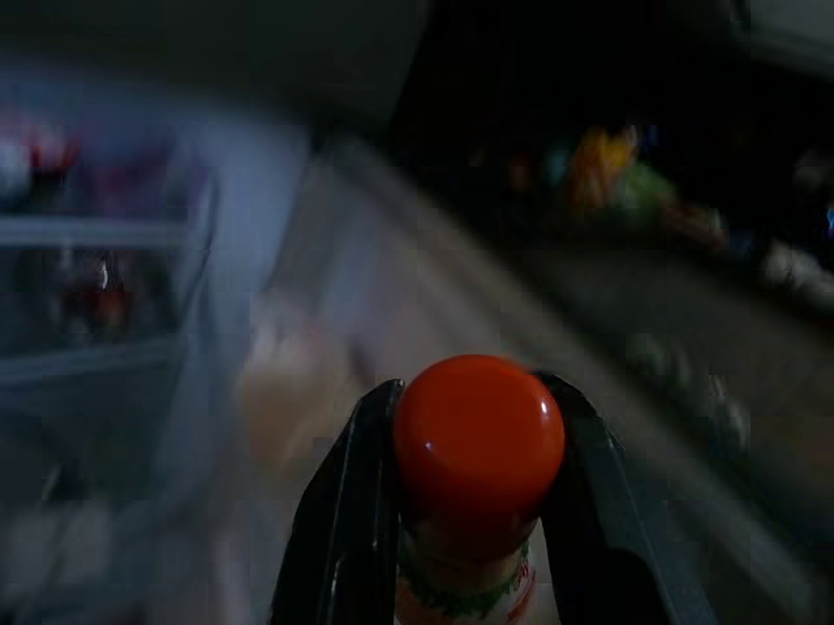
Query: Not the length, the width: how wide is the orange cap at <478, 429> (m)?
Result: 0.024
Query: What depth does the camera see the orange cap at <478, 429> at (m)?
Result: 0.075
